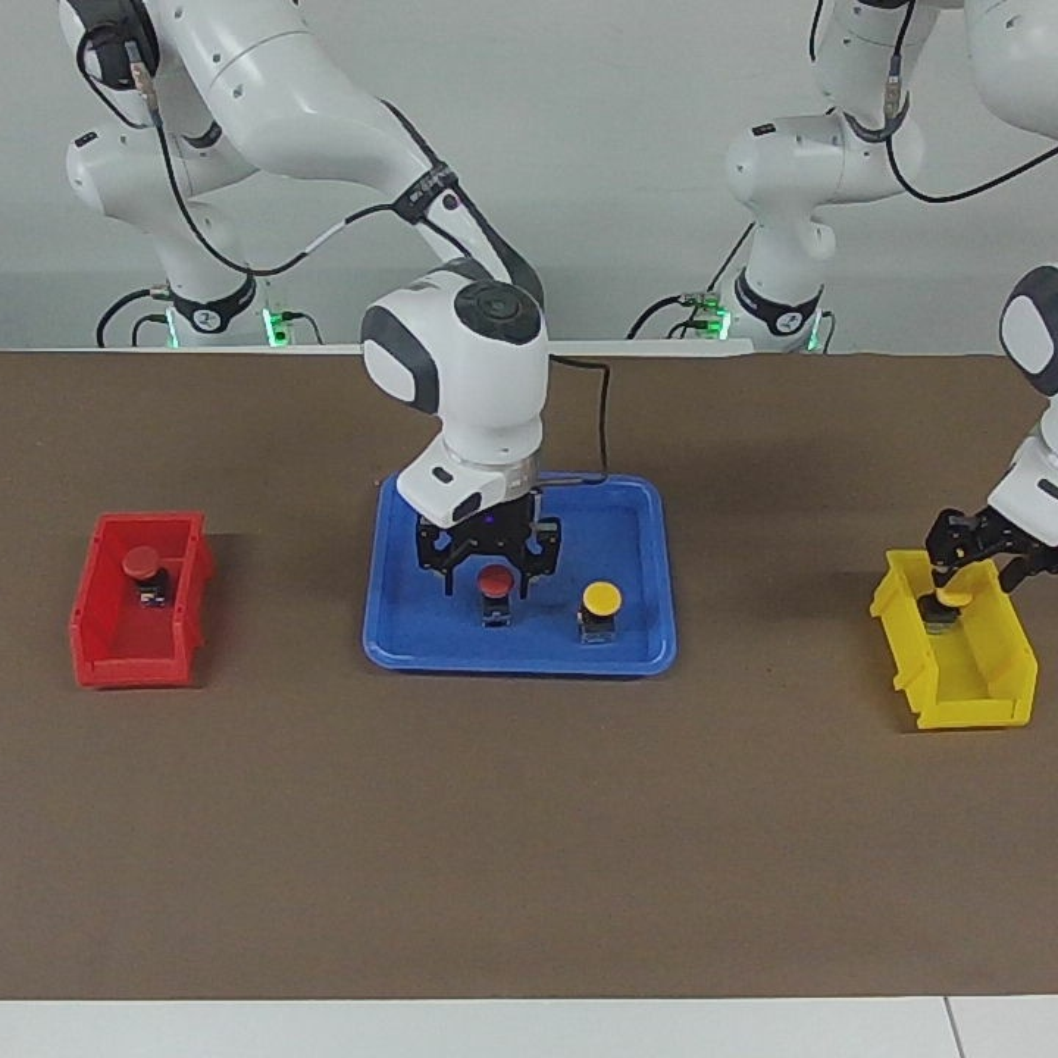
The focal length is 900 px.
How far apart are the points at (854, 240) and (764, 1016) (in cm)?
157.1
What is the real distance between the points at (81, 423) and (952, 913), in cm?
111.7
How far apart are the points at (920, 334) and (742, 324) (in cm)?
96.9
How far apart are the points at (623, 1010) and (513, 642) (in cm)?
37.0
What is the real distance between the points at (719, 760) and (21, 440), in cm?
92.3
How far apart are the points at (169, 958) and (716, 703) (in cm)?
57.7
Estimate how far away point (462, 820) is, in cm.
87.2
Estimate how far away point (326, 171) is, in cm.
78.9
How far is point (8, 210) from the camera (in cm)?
173.6
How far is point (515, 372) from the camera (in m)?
0.699
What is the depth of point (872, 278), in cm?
194.7
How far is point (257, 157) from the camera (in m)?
0.763
